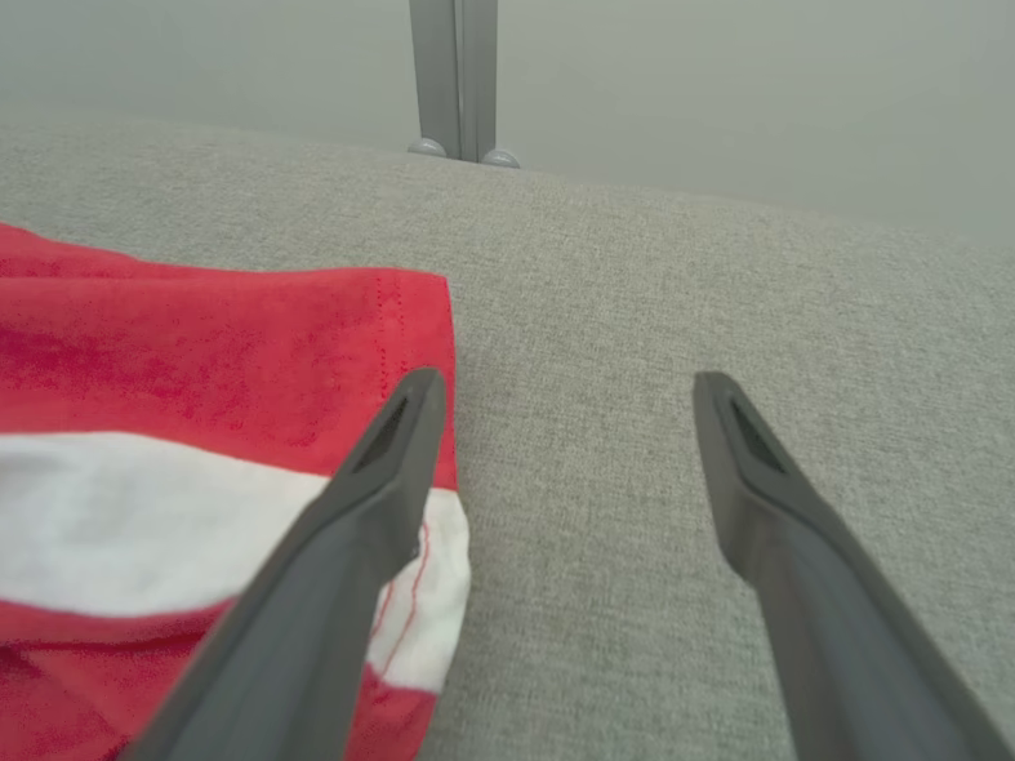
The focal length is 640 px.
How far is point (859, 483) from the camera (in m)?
0.172
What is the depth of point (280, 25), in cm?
57.1
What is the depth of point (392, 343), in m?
0.160
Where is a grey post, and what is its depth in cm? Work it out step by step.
Pixel: (441, 18)
Endpoints: (411, 22), (497, 18)
Size in the image = √((497 − 411)² + (22 − 18)²) = 86 px
Actual size ≈ 7.7 cm
Distance = focal length × actual size / size in the image = 640 × 7.7 / 86 = 57.3 cm
